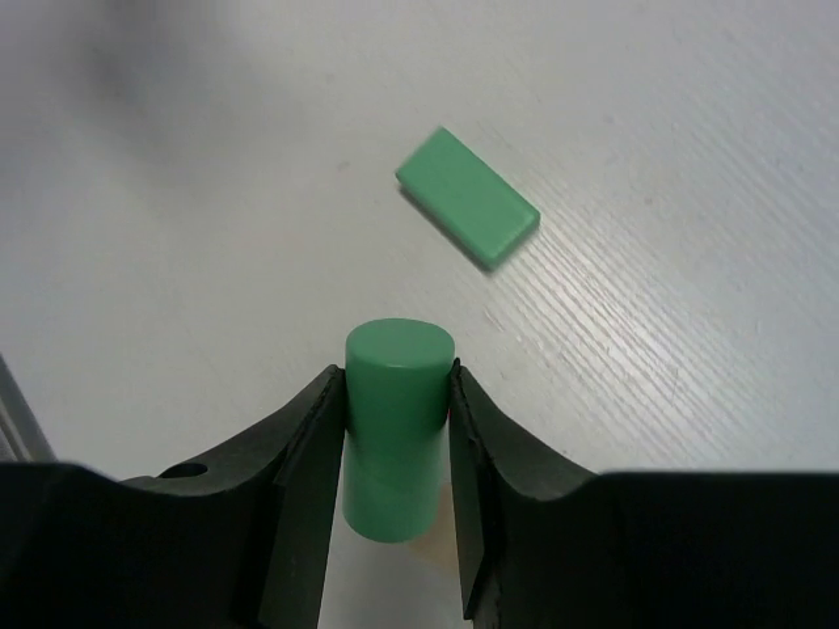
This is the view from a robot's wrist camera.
(1) ok so the green cylinder at [400, 359] and the green block at [464, 195], which one is further away from the camera in this shot
A) the green cylinder
B) the green block
Solution: B)
(2) What gripper opening do I need for the green block at [464, 195]?
A) 31 mm
B) 7 mm
C) 11 mm
D) 19 mm
Solution: A)
(3) Teleop here, how wide is the green cylinder at [400, 359] so I can set the jaws?
A) 25 mm
B) 6 mm
C) 13 mm
Solution: A)
(4) Report the longest visible dimension of the green block at [464, 195].
A) 132 mm
B) 287 mm
C) 61 mm
Solution: C)
(5) Tell me how long the green cylinder at [400, 359] is, end to end.
A) 91 mm
B) 64 mm
Solution: B)
